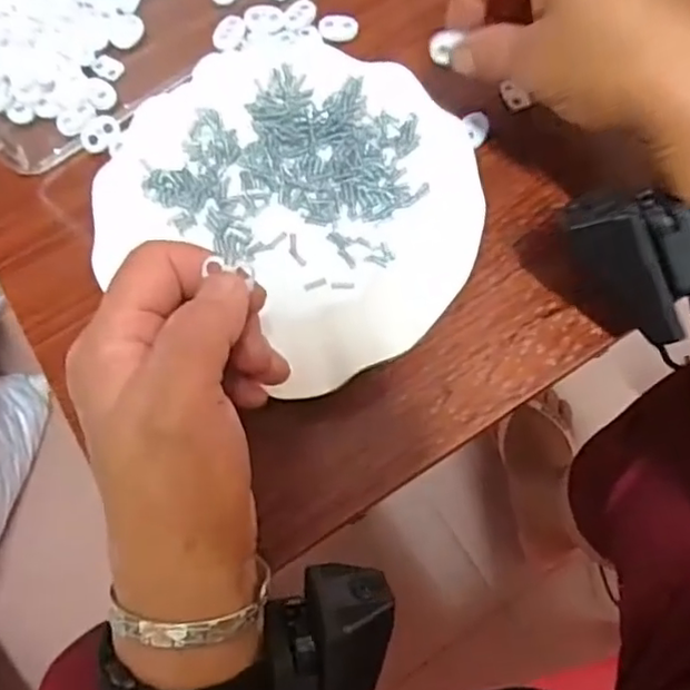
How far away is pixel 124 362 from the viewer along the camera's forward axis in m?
0.211

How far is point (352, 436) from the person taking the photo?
0.312 metres

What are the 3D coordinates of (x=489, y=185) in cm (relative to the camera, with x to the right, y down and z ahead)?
(7.5, -8.3, 35.7)

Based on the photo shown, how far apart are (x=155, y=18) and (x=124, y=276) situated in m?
0.247

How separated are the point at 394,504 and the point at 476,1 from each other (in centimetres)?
62.5

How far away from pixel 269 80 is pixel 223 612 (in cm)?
26.8

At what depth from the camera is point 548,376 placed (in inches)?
12.65

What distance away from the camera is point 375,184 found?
34.8 cm

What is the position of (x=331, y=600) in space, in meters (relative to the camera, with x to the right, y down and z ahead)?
(-0.005, 0.086, 0.230)

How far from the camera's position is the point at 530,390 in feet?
1.052

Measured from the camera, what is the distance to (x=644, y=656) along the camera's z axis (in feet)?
1.230

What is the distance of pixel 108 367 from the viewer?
210 millimetres

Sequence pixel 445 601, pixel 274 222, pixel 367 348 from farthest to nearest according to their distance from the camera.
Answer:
pixel 445 601, pixel 274 222, pixel 367 348

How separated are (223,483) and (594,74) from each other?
210mm

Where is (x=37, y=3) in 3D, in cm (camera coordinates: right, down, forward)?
(-17.2, -19.1, 38.4)

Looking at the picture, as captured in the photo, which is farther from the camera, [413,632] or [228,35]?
[413,632]

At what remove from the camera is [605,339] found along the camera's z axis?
0.323m

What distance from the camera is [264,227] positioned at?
0.349m

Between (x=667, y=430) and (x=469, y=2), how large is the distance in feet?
0.796

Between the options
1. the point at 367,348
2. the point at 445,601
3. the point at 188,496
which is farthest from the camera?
the point at 445,601

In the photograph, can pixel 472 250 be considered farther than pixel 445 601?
No

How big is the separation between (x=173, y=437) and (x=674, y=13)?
0.239 m

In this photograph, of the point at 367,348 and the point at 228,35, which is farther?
the point at 228,35
